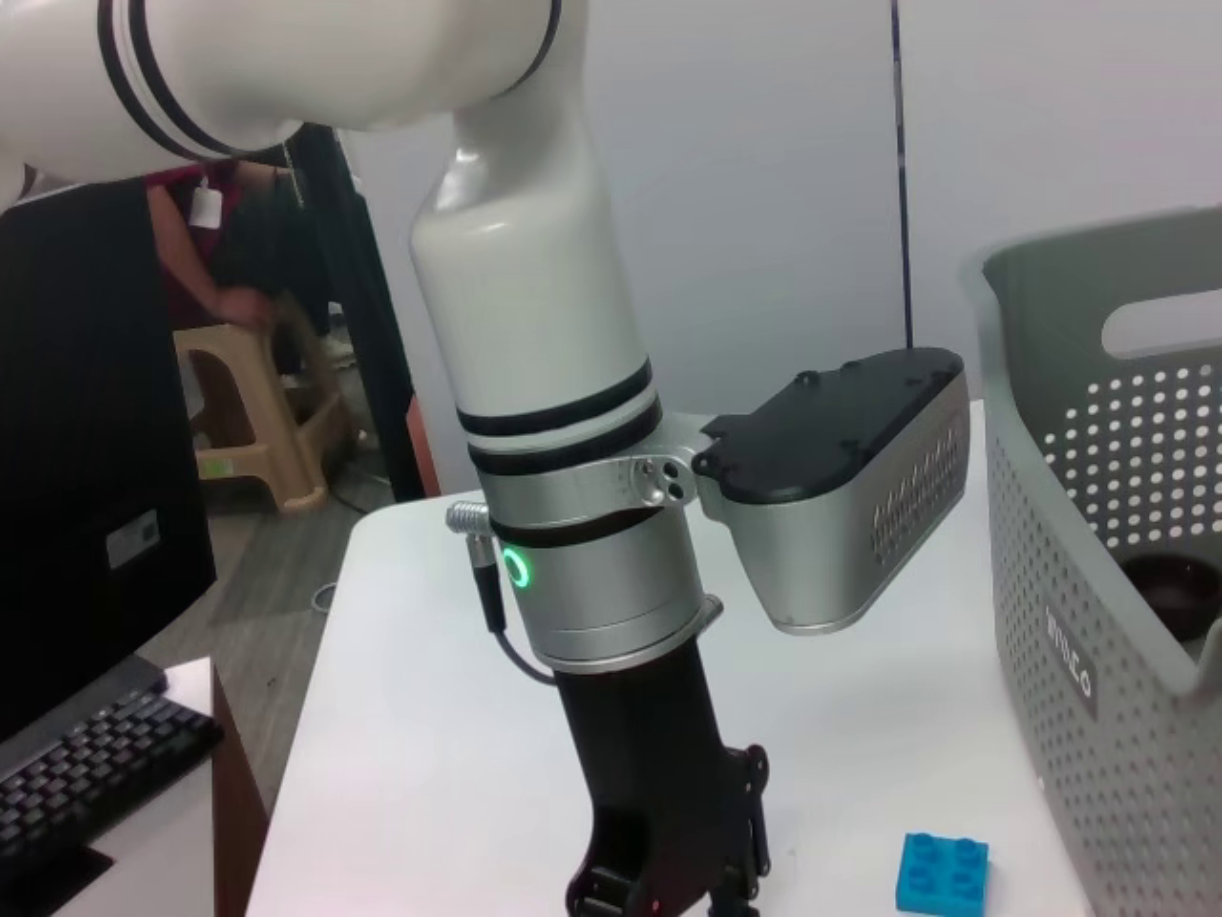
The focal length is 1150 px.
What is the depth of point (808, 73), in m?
0.812
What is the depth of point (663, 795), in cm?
37.8
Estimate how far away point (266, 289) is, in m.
2.596
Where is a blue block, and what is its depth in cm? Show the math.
Position in the image: (946, 870)
Edges: (897, 870), (988, 882)
Size in the image = sqrt((988 - 897)^2 + (882 - 870)^2) = 92 px
Physical size ≈ 3.3 cm
Depth = focal length * physical size / size in the image = 1150 * 3.3 / 92 = 41.2 cm
